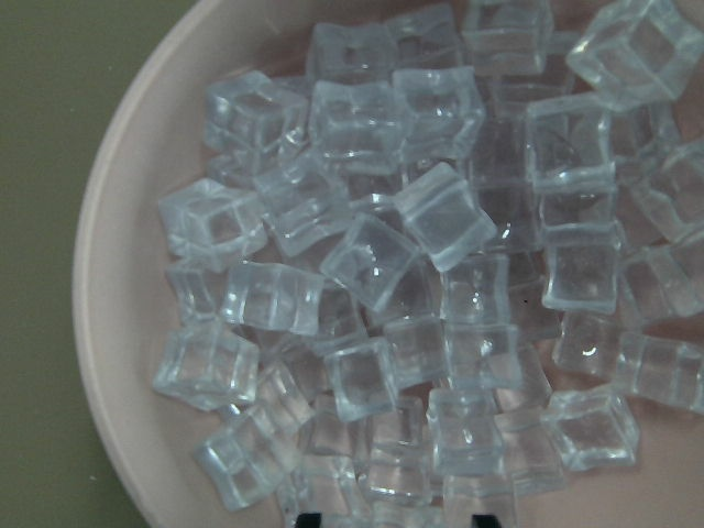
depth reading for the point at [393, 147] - 157 millimetres.
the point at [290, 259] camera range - 165 millimetres.
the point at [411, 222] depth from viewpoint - 163 millimetres.
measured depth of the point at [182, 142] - 150 millimetres.
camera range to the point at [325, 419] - 181 millimetres.
